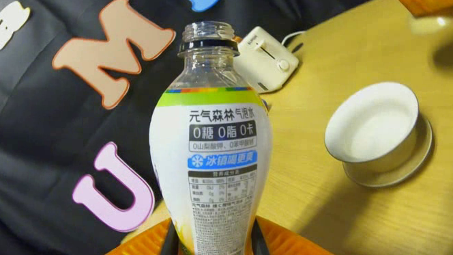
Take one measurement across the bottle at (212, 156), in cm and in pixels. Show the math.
Actual span ≈ 5.1 cm
Endpoints: (151, 156), (270, 156)
Span in pixels = 270 - 151 = 119 px
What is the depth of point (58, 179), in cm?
60.3
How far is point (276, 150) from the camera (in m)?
0.353
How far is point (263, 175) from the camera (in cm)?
9.5
